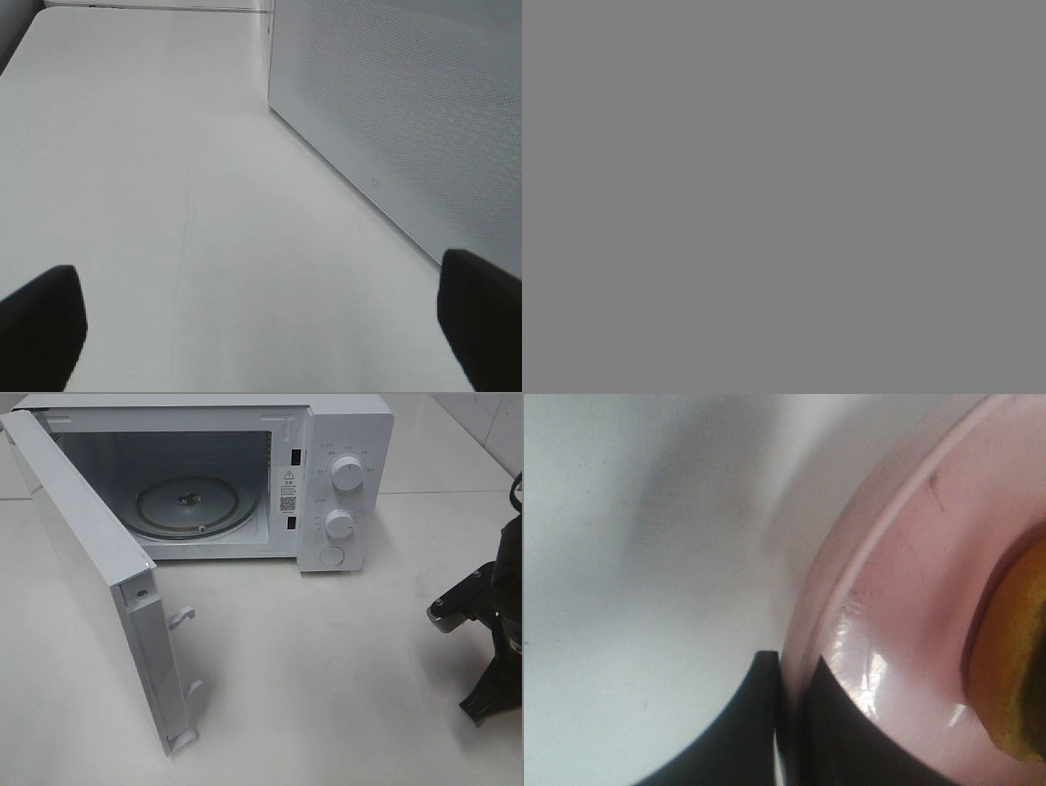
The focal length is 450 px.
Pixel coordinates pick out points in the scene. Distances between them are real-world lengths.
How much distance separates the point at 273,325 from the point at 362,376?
0.257 ft

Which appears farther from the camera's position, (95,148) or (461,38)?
(95,148)

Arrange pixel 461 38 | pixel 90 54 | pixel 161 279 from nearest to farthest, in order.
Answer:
pixel 461 38
pixel 161 279
pixel 90 54

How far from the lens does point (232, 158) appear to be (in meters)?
0.495

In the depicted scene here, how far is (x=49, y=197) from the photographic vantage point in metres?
0.453

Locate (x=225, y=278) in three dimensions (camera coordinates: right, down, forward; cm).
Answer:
(-3.2, 7.4, 40.0)

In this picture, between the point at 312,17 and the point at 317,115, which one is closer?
the point at 312,17

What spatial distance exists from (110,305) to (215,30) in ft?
1.451

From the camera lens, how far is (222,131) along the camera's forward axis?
1.716 feet

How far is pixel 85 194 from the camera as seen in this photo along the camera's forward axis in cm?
45.8

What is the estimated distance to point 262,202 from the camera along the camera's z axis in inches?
17.97

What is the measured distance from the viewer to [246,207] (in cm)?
45.2

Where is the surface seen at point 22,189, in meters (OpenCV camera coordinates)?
(-0.242, -0.007, 0.460)

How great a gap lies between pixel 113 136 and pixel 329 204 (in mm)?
257

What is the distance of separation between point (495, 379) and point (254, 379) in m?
0.273

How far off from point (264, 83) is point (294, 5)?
0.163 m

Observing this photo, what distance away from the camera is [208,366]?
1.155ft

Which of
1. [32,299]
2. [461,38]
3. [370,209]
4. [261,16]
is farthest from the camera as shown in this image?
[261,16]

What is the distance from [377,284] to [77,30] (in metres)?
0.548

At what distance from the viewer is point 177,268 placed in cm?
40.6

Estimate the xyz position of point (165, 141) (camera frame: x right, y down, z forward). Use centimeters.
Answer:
(-10.9, -6.3, 50.9)

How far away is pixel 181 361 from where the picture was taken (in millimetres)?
354

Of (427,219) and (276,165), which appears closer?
(427,219)
